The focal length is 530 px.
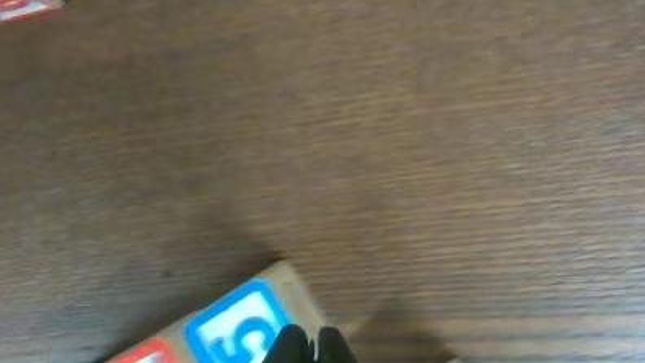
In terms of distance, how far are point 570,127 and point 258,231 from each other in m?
0.107

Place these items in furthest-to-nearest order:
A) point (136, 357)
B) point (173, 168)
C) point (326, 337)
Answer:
1. point (173, 168)
2. point (136, 357)
3. point (326, 337)

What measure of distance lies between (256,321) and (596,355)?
4.12 inches

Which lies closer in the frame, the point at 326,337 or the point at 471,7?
the point at 326,337

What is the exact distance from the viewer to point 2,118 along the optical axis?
0.200 m

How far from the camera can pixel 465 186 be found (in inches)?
6.73

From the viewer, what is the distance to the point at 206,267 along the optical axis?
187 millimetres

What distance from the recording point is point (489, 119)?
6.66 inches

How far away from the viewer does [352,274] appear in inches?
7.00

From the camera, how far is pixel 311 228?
0.590 feet

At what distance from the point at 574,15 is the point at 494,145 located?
4.7 cm

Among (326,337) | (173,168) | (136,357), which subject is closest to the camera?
(326,337)

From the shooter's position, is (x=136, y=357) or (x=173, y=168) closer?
(x=136, y=357)

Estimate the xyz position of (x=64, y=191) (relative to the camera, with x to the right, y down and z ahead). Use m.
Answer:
(-0.097, 0.004, 0.196)

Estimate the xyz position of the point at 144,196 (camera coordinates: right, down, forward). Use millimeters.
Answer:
(-65, 5, 190)

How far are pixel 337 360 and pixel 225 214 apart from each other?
0.113 m

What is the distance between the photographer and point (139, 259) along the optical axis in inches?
7.53

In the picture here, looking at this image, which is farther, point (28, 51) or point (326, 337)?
point (28, 51)

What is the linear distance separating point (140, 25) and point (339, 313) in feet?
0.410

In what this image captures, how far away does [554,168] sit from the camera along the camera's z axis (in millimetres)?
166

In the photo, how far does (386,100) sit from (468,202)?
4.2 centimetres

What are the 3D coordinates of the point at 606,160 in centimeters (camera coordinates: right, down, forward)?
(8.7, -0.7, 16.4)

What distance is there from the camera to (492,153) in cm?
16.9
